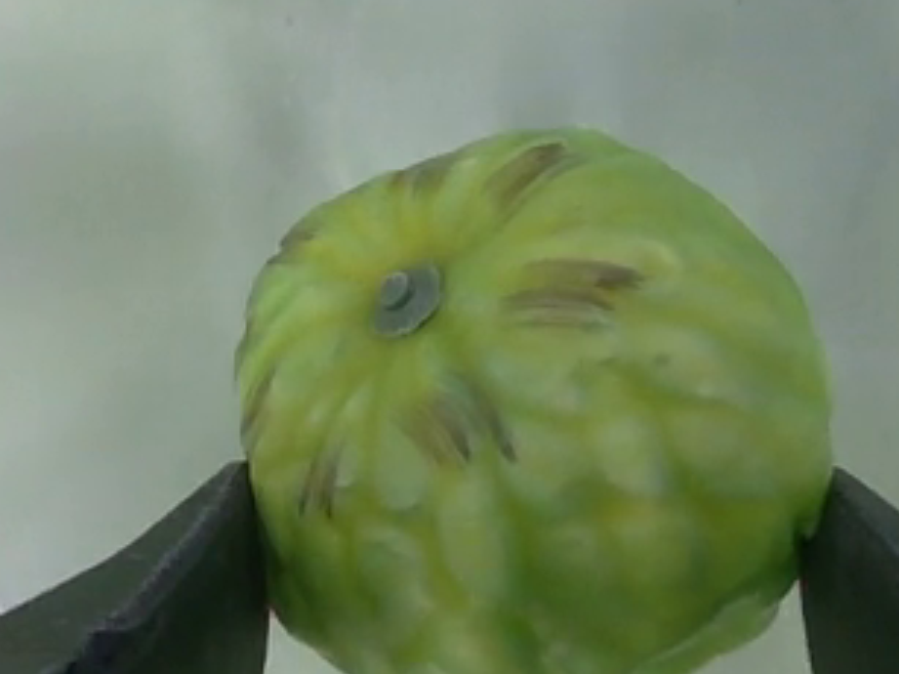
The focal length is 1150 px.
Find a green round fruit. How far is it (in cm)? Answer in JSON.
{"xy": [531, 423], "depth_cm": 11.5}
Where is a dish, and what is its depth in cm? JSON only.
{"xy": [48, 42], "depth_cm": 18.2}
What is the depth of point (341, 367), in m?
0.13
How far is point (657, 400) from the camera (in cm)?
11.5
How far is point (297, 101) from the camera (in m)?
0.21
